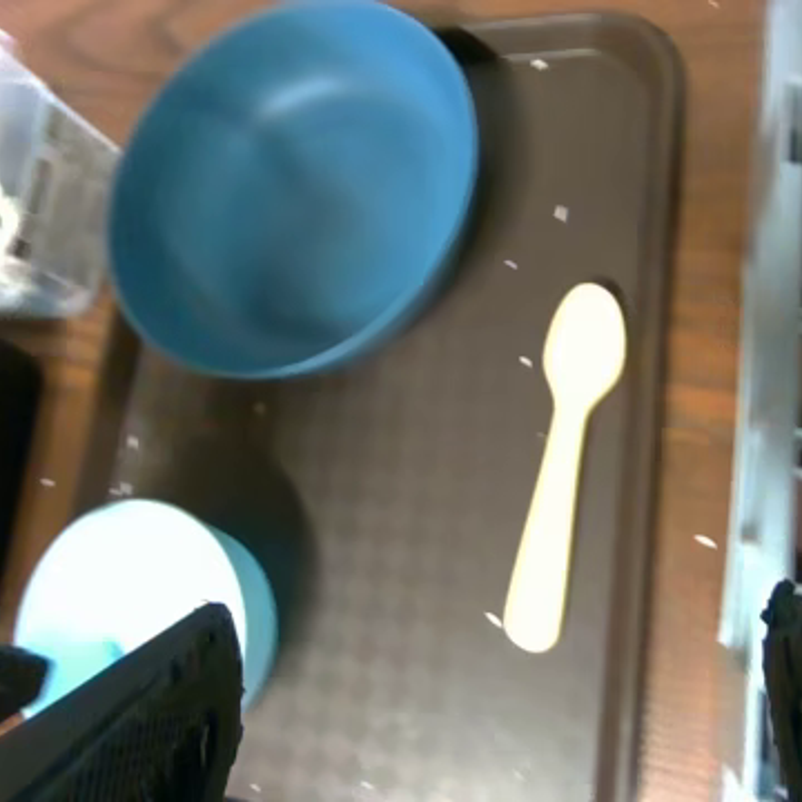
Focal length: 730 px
the checker-textured brown tray at <357, 466> lateral side relative to the gripper: Left
jaw tips to the checker-textured brown tray at <357, 466> forward along the gripper's pointing direction: 235 mm
